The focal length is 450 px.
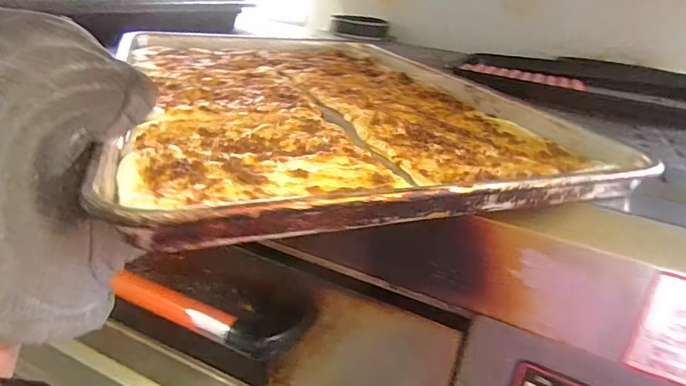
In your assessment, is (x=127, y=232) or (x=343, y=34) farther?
(x=343, y=34)

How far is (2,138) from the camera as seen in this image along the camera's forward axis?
239mm

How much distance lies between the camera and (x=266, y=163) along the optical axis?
1.055 feet

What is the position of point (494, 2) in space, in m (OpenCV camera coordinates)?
(0.393, -0.494, 1.153)

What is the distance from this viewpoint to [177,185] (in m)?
0.29

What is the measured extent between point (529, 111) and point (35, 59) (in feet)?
1.42

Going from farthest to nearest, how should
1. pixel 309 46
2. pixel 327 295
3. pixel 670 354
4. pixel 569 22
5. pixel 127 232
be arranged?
pixel 569 22, pixel 309 46, pixel 327 295, pixel 670 354, pixel 127 232

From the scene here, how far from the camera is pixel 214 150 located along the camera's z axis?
0.34 metres

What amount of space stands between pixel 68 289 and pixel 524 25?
118.5 centimetres

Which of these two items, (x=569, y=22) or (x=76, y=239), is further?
(x=569, y=22)

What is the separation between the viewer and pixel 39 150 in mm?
238

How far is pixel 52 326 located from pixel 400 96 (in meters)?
0.41

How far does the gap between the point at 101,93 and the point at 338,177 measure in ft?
0.49

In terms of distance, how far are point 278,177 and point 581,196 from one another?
220 mm

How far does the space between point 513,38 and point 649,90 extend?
0.38 m

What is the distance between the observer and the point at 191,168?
1.017 feet

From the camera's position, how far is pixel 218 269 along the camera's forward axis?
1.759ft

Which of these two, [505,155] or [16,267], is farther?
[505,155]

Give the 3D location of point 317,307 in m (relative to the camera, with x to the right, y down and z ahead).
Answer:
(-0.027, 0.123, 0.500)

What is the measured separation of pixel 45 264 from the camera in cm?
25.6

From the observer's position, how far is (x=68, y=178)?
0.25m

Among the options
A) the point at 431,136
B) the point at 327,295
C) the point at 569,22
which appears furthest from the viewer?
the point at 569,22

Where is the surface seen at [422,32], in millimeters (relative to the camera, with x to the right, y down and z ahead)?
(220, -444, 1237)
